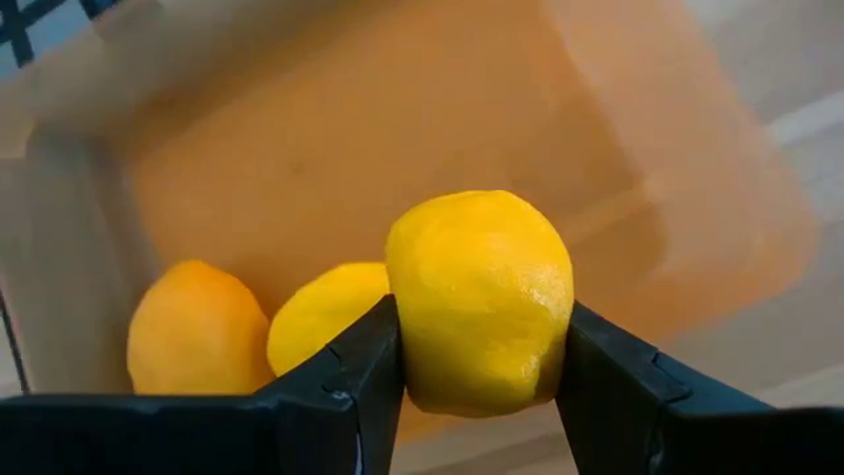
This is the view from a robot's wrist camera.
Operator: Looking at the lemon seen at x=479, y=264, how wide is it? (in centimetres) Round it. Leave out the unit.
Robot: 4
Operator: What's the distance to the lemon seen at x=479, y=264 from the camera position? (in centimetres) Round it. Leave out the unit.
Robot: 8
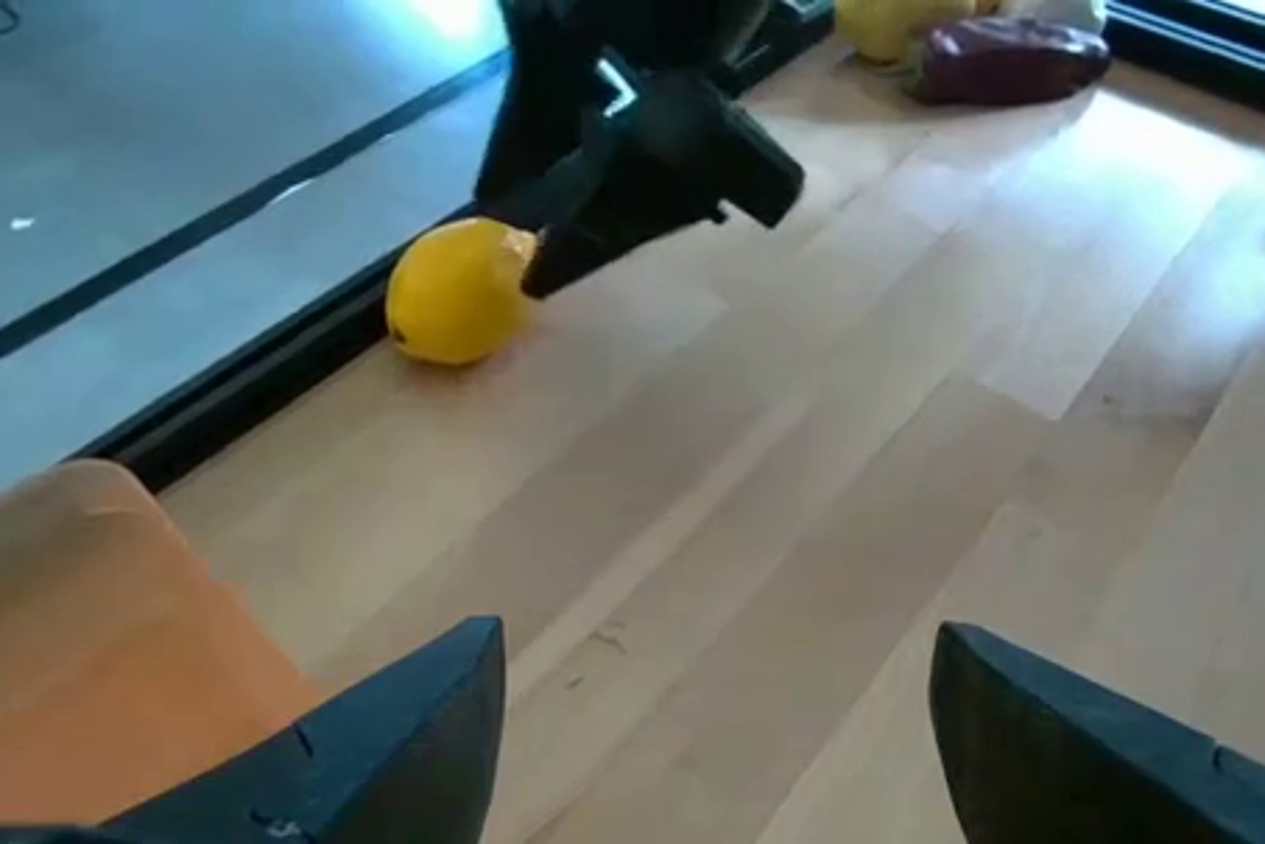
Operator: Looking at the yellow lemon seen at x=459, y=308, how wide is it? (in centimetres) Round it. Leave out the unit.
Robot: 5
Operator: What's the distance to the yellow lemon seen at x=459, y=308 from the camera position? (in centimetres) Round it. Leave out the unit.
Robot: 35
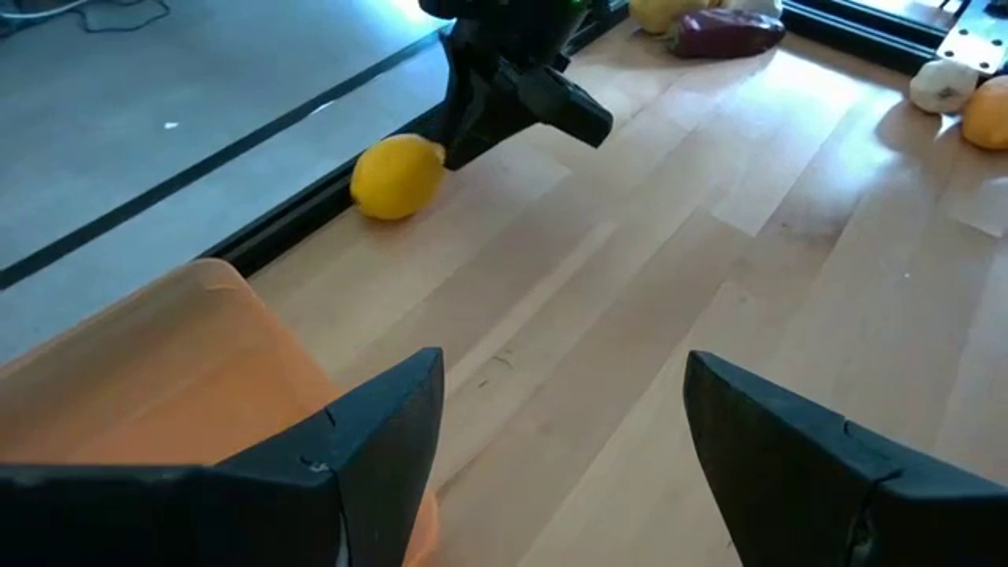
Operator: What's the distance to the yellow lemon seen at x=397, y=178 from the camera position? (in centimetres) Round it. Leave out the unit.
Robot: 35
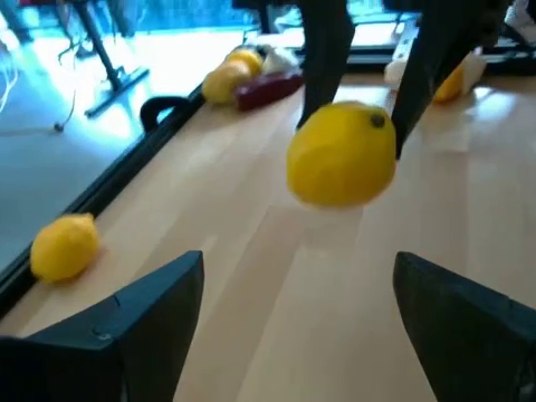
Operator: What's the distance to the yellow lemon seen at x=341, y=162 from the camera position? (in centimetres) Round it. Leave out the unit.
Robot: 15
